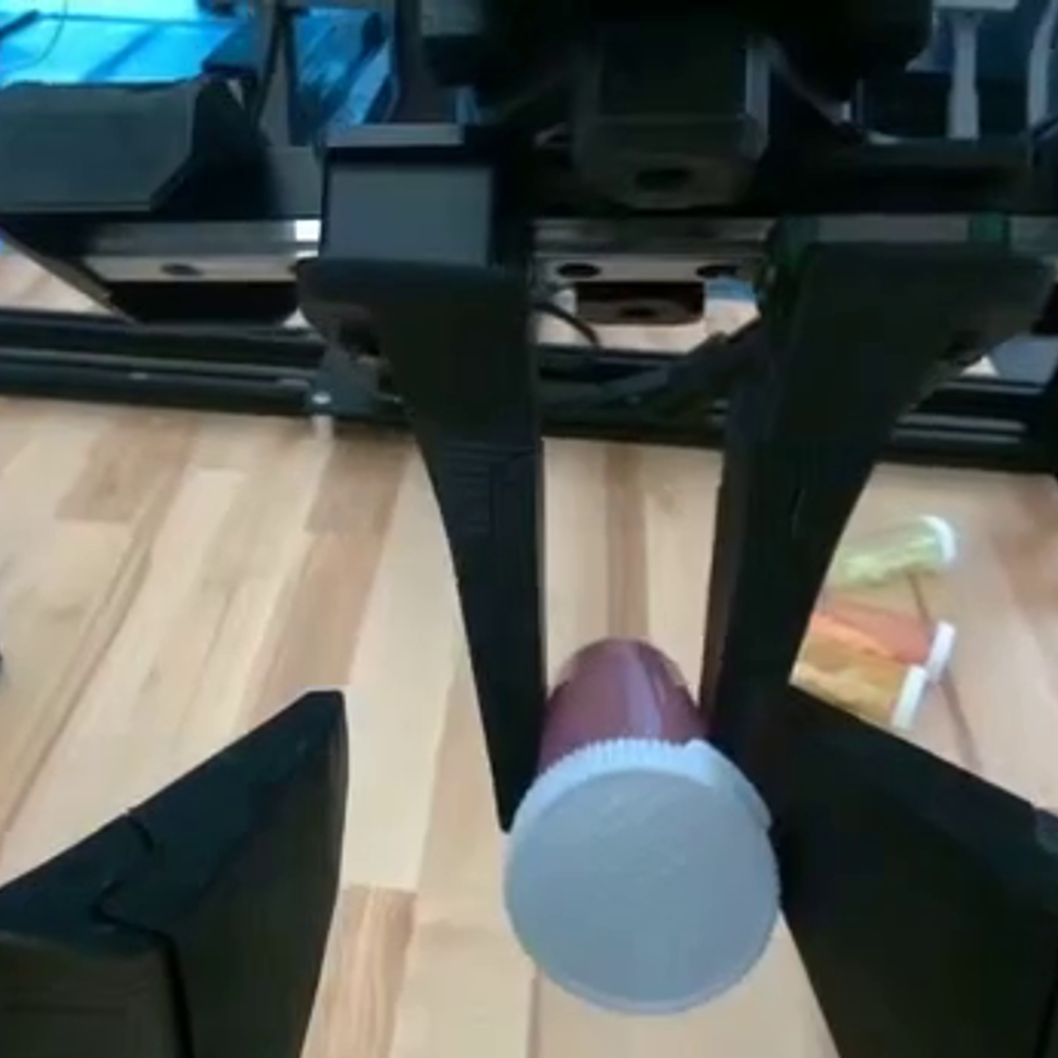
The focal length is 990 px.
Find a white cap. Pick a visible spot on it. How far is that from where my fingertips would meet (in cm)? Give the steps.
Where the fingertips would meet: at (545, 733), depth ≈ 11.0 cm
White cap: at (643, 897), depth ≈ 9.4 cm
Ahead = object depth - fingertip depth = 9.4 - 11.0 = -1.6 cm
Right of the fingertips ≈ 0.8 cm
Down from the fingertips ≈ 1.3 cm
Total distance = √(ahead² + right² + down²) = √((-1.6)² + 0.8² + 1.3²) = 2.2 cm
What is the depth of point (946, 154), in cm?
12.4
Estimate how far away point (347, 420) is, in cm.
56.5
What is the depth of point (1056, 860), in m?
0.066
